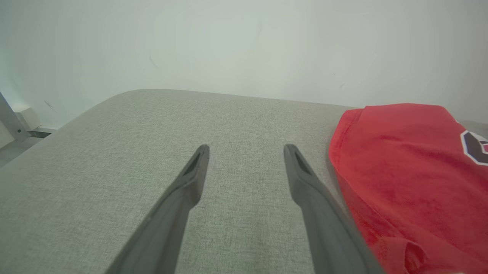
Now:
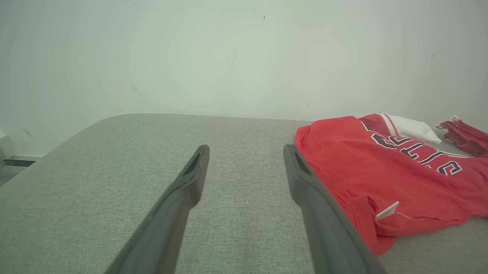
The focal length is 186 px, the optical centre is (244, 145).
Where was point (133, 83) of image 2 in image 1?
[151, 56]
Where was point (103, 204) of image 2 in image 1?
[111, 189]
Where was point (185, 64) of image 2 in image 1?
[206, 35]
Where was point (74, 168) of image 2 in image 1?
[83, 145]
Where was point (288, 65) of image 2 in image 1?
[323, 39]
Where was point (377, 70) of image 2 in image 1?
[429, 50]
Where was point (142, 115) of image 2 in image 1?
[159, 91]
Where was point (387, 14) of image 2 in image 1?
out of view
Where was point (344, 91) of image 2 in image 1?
[385, 73]
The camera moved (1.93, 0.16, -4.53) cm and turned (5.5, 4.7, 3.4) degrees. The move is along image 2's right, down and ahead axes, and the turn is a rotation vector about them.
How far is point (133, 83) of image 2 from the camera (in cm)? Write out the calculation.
Same point in image 1: (151, 56)
Lens distortion: small
Corrected for the turn = (151, 56) rotated by (-5.5, -4.7, -3.4) degrees = (131, 80)
Disparity in y = 80 - 83 = -3 px, too small to triangulate
Estimated depth ≈ 59.4 cm
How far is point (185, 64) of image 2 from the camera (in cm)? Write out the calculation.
Same point in image 1: (206, 35)
Lens distortion: small
Corrected for the turn = (206, 35) rotated by (-5.5, -4.7, -3.4) degrees = (186, 59)
Disparity in y = 59 - 64 = -5 px, too small to triangulate
Estimated depth ≈ 57.5 cm
